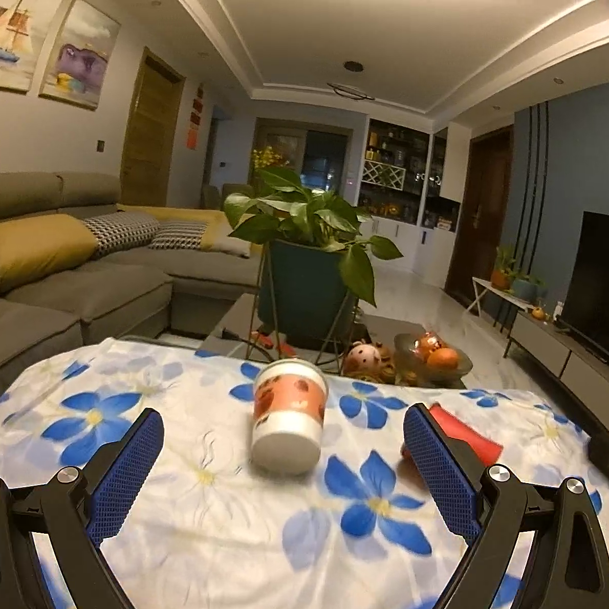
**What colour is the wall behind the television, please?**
The wall behind the television is blue.

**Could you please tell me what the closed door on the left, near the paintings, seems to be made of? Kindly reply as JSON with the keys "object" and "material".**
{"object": "door on the left", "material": "wood"}

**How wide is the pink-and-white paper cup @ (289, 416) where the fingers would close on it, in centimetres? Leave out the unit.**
5.6

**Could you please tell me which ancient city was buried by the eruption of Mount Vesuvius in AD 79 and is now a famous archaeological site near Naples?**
That city was Pompeii.

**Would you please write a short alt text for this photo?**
A robot gripper's view of a living room, with a cup on a floral cloth and a leafy potted plant behind it.

